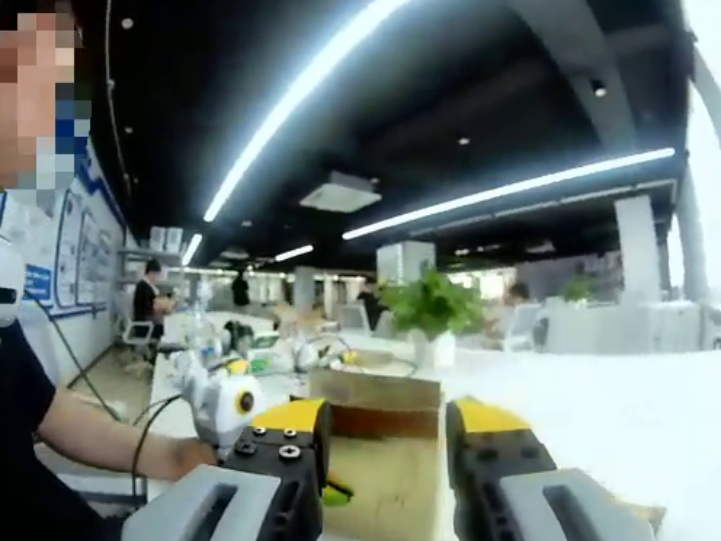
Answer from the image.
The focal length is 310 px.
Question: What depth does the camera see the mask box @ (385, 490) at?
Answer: 0.21 metres

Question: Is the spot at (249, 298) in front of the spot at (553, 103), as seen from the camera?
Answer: no

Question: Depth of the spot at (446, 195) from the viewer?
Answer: 4.47 metres

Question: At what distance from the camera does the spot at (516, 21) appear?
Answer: 1.49 metres

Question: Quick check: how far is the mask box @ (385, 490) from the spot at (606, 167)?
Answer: 4.47 metres

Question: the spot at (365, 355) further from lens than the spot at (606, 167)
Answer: no

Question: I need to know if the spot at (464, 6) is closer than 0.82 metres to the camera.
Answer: no

